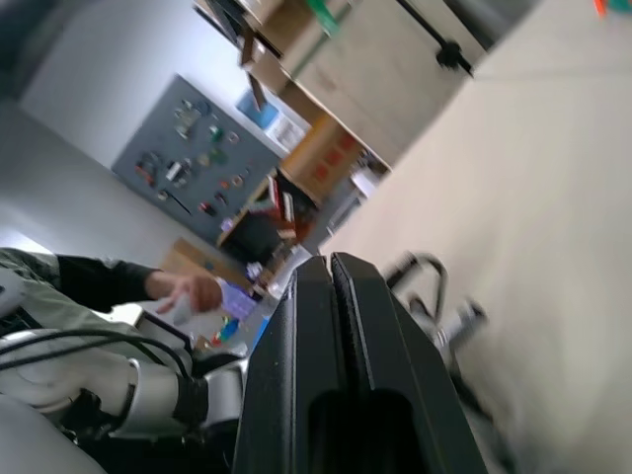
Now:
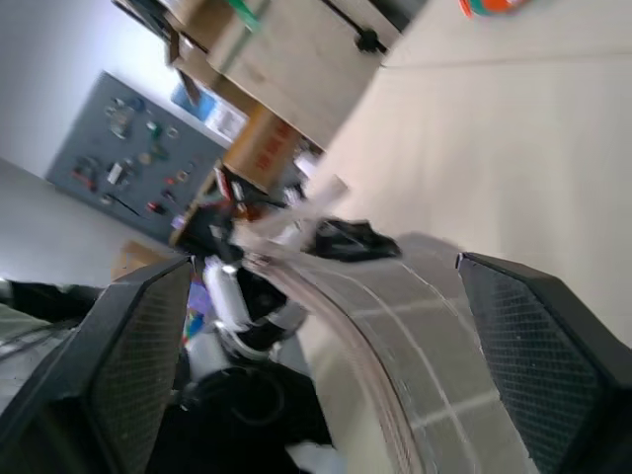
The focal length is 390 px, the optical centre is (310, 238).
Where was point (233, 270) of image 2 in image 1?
hidden
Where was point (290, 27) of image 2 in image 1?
[369, 35]
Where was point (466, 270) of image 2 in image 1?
on the gripper
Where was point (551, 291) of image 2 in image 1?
on the gripper
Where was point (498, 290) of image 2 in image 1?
on the gripper
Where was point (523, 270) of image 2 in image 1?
on the gripper
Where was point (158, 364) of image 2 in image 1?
on the gripper
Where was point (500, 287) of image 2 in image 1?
on the gripper
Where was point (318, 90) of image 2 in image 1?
[389, 102]
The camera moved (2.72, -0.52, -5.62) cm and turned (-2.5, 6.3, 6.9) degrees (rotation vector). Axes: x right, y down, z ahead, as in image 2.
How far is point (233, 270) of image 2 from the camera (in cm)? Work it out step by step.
Same point in image 1: hidden, so can't triangulate
Estimated depth ≈ 24.5 cm
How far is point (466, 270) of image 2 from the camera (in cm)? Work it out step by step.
Same point in image 1: it moves with the camera, so can't triangulate
Estimated depth ≈ 10.1 cm
